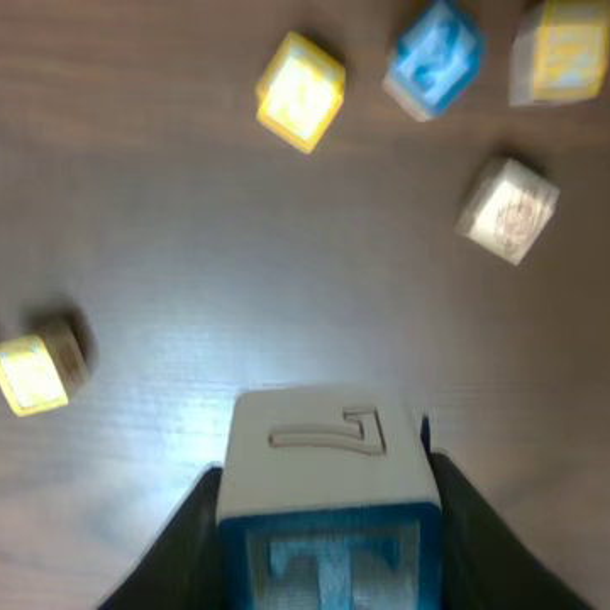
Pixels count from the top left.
Measured across, the skewed yellow cube @ (300, 90) comes to 34 millimetres.
The skewed yellow cube @ (300, 90) is at a depth of 233 millimetres.
